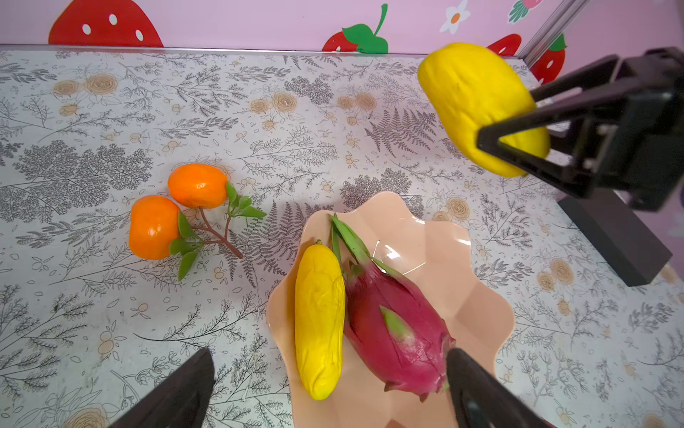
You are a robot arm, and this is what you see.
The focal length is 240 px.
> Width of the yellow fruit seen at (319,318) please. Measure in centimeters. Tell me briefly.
I'd estimate 4.2 centimetres.
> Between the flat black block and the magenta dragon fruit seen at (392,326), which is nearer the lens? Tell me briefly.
Looks like the magenta dragon fruit.
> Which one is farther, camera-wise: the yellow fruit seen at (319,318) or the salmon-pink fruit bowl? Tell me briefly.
Farther: the salmon-pink fruit bowl
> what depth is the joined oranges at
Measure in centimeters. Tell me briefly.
24.9 centimetres from the camera.
